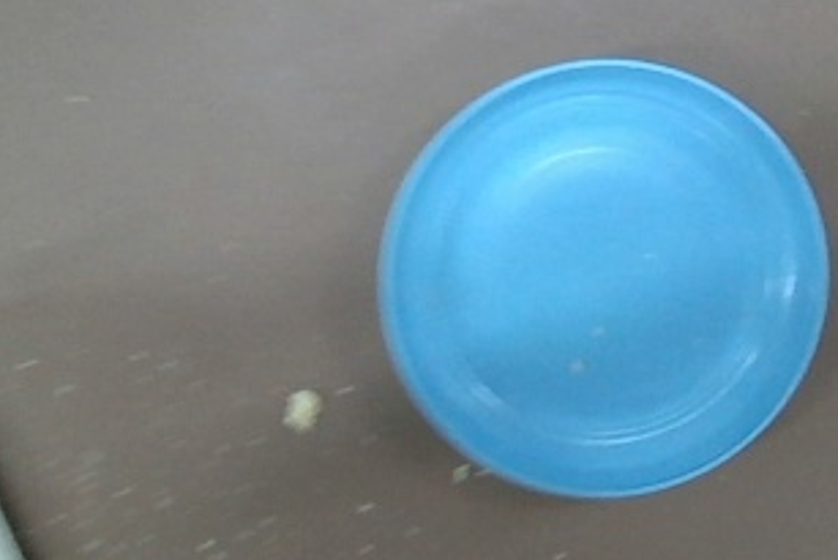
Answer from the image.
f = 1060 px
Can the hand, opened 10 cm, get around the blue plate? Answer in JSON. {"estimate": false}
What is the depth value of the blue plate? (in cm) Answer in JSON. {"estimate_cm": 48.9}
